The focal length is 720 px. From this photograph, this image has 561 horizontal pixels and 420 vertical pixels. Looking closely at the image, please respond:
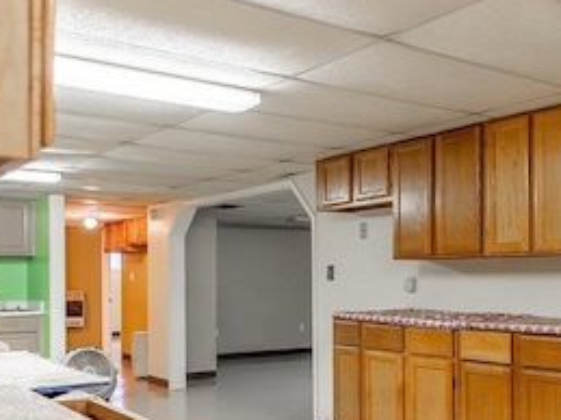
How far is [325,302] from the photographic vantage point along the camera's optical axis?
606cm

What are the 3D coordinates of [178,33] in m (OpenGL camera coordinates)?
(-0.38, 0.67, -2.84)

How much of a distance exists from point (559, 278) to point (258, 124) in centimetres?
203

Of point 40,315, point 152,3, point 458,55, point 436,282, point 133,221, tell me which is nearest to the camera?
point 152,3

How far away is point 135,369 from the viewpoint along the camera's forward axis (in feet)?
30.3

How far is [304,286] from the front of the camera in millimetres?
11614

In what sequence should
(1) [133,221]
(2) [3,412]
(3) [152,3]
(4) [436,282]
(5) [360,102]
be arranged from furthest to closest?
(1) [133,221] → (4) [436,282] → (5) [360,102] → (3) [152,3] → (2) [3,412]

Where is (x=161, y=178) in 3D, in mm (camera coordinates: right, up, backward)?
(-1075, 268, -6639)

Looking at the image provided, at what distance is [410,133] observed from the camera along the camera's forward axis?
4681 millimetres

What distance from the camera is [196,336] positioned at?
354 inches

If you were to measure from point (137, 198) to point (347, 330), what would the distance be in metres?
4.04

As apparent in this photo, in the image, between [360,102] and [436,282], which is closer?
[360,102]

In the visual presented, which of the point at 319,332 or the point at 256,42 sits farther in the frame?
the point at 319,332

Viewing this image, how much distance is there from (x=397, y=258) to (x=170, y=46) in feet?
8.22

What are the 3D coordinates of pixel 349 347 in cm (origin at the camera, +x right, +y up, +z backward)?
(48, -95, -484)

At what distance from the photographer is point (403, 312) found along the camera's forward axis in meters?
4.82

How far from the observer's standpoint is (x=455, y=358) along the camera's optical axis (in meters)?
3.97

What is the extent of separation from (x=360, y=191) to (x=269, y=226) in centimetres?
606

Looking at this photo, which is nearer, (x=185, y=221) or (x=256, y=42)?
(x=256, y=42)

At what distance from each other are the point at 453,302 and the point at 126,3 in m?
3.18

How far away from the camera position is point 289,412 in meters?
6.82

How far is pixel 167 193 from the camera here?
7.81m

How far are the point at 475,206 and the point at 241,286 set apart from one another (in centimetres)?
712
